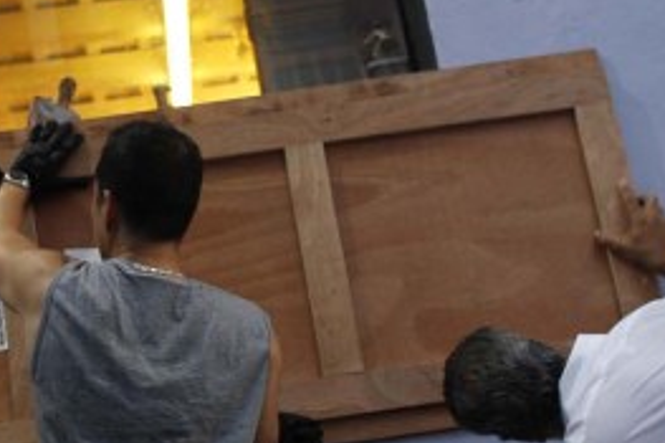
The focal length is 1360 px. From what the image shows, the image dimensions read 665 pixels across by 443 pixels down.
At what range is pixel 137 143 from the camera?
2487 millimetres

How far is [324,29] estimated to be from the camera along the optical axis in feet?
11.1

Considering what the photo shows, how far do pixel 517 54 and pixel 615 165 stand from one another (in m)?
0.35

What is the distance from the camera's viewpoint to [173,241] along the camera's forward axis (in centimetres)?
249

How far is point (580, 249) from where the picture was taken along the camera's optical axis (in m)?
3.15

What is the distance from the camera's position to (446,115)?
3.16 metres

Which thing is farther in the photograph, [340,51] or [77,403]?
[340,51]

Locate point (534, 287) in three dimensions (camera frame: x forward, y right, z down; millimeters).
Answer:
(3113, 447, 147)

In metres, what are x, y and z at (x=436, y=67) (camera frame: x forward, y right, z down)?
(3.25, 0.24, -0.36)

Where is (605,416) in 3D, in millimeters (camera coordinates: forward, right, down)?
(2427, 468, 338)

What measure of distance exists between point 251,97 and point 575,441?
116 centimetres

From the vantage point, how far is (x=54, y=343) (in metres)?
2.31

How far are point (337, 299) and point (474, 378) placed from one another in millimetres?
544

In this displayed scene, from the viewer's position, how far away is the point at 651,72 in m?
3.32

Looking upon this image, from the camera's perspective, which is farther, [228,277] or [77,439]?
[228,277]

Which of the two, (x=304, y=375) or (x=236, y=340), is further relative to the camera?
(x=304, y=375)

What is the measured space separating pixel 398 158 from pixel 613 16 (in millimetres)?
646

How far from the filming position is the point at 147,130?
8.23 feet

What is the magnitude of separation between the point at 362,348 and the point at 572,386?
2.06 feet

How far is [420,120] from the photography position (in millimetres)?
3155

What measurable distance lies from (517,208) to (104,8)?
1.14 metres
